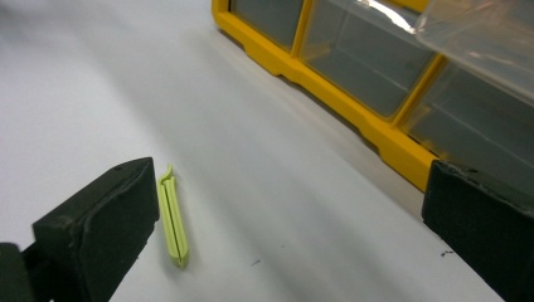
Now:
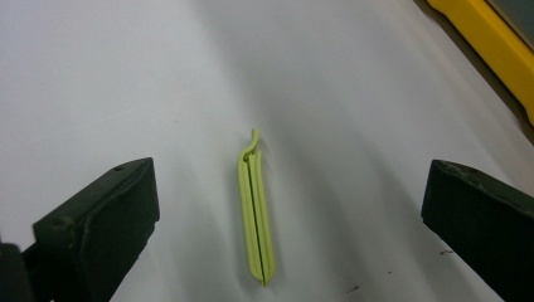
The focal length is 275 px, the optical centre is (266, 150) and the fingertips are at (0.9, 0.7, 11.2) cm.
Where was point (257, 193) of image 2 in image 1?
[172, 202]
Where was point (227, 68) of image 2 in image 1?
[150, 133]
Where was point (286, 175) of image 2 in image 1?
[197, 193]
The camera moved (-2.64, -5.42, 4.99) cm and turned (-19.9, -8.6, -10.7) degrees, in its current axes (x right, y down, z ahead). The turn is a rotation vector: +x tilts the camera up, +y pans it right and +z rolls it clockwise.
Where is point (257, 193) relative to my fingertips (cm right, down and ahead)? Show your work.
In image 1: (172, 202)
Lens distortion: small
Corrected for the turn = (172, 202) rotated by (19.9, 8.6, 10.7) degrees = (217, 92)
Parallax in y = 92 - 193 = -101 px
Pixels from centre = 92 - 150 = -58 px
Depth = (focal length × move down - pixels from centre × move ahead) / parallax = (275 × (-5.42) - (-58) × 4.99) / (-101) = (-1490.5 - (-289.42)) / (-101) = -1201.08 / (-101) = 11.9 cm
Right of the camera = (x - centre x) × depth / focal length = (257 - 266) × 11.9 / 275 = -0.4 cm
Down from the camera = (y - centre y) × depth / focal length = (193 - 150) × 11.9 / 275 = 1.9 cm
Offset = (right, down, depth) - fingertips = (-0.4, 1.9, 11.9) - (0.9, 0.7, 11.2) = (-1.3, 1.2, 0.7) cm
Would the fingertips close on that exact spot? maybe
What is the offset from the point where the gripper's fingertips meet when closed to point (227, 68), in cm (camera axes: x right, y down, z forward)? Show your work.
In image 1: (150, 133)
Lens distortion: small
Corrected for the turn = (150, 133) rotated by (19.9, 8.6, 10.7) degrees = (202, 15)
Parallax in y = 15 - 68 = -53 px
Pixels from centre = 15 - 150 = -135 px
Depth = (focal length × move down - pixels from centre × move ahead) / parallax = (275 × (-5.42) - (-135) × 4.99) / (-53) = (-1490.5 - (-673.65)) / (-53) = -816.85 / (-53) = 15.4 cm
Right of the camera = (x - centre x) × depth / focal length = (227 - 266) × 15.4 / 275 = -2.2 cm
Down from the camera = (y - centre y) × depth / focal length = (68 - 150) × 15.4 / 275 = -4.6 cm
Offset = (right, down, depth) - fingertips = (-2.2, -4.6, 15.4) - (0.9, 0.7, 11.2) = (-3.1, -5.3, 4.2) cm
Would the fingertips close on that exact spot? no
